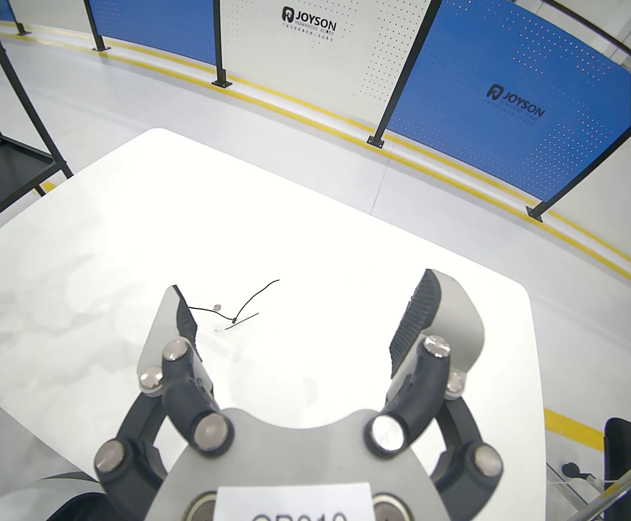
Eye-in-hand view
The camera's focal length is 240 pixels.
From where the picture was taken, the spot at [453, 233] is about 1.59m away.
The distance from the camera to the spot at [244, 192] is 0.53m.
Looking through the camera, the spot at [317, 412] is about 0.32m away.
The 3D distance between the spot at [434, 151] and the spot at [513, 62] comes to 0.75m.
